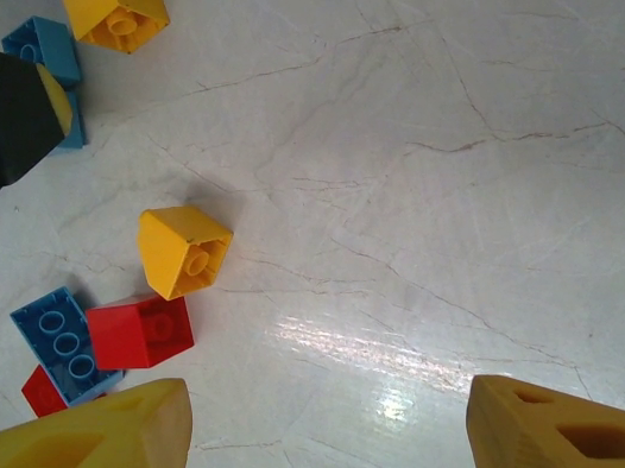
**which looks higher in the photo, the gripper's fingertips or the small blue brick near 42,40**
the small blue brick near 42,40

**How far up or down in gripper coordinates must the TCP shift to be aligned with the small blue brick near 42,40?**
53 millimeters up

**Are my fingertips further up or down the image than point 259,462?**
up

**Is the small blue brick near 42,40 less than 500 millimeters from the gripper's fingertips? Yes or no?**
yes

